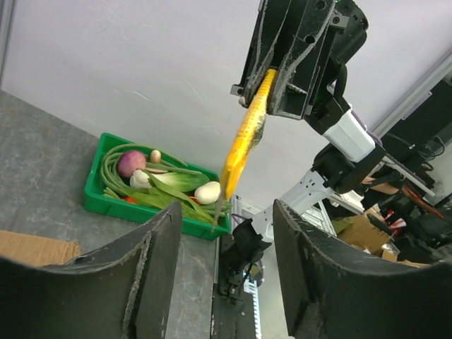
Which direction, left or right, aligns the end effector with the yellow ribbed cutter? right
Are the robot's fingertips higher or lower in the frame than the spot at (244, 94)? lower
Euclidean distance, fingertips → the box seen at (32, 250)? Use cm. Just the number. 29.7
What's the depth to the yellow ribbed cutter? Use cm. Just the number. 15.2
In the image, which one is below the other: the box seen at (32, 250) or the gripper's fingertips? the box seen at (32, 250)
